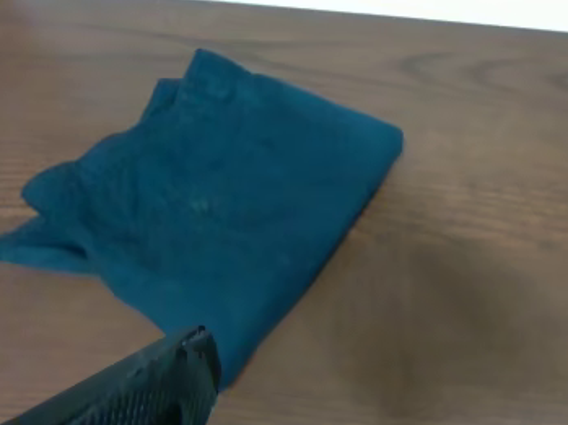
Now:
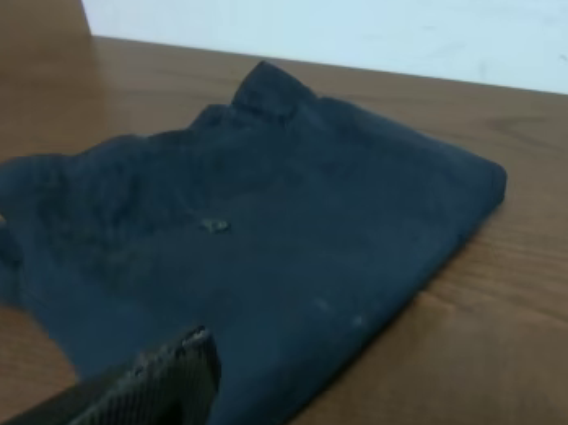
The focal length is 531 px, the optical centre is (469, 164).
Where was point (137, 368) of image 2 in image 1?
on the gripper
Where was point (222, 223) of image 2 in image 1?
[204, 205]
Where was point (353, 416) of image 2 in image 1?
[314, 316]
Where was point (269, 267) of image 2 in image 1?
[246, 238]
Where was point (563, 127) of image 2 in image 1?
[454, 62]
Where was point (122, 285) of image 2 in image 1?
[160, 269]
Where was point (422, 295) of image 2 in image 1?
[350, 231]
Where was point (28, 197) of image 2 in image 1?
[67, 209]
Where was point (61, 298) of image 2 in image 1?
[127, 284]
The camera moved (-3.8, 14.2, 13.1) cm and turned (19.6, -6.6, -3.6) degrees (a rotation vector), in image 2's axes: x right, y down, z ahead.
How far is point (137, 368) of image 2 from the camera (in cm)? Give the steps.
In image 1: it moves with the camera, so can't triangulate
Depth by eye: about 7.4 cm
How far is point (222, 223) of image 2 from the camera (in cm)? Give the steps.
In image 1: (204, 205)
Lens distortion: small
Without the rotation = (204, 205) rotated by (-19.6, 6.6, 3.6) degrees = (251, 377)
Parallax in y = 377 - 223 = 154 px
Pixels from centre = 377 - 164 = 213 px
Depth = (focal length * move down - pixels from centre * move ahead) / parallax = (531 * 14.2 - 213 * 13.1) / 154 = (7540.2 - 2790.3) / 154 = 4749.9 / 154 = 30.8 cm
